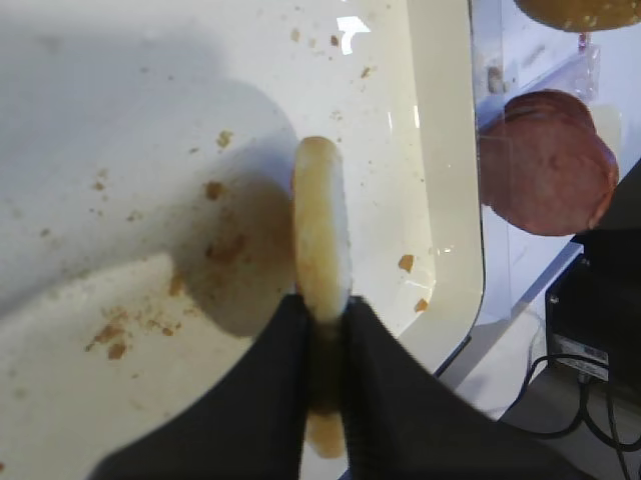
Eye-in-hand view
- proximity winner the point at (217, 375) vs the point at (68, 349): The point at (68, 349)
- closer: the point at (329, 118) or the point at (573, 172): The point at (329, 118)
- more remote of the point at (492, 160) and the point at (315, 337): The point at (492, 160)
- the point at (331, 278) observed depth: 108 mm
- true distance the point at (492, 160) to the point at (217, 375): 165 mm
